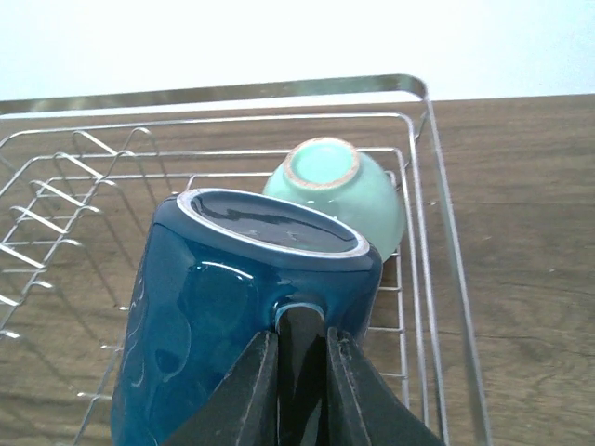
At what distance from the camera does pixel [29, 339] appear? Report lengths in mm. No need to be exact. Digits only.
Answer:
297
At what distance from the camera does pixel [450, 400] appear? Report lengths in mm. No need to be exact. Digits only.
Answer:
227
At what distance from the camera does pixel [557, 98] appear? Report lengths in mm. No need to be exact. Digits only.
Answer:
401
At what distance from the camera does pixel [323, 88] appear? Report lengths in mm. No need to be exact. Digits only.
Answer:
283
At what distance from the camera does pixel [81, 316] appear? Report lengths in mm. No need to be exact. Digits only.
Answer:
305
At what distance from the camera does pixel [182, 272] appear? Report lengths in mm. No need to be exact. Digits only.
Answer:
97
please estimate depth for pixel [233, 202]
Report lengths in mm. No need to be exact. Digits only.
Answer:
150
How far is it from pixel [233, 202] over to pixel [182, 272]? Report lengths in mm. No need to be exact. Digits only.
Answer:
58
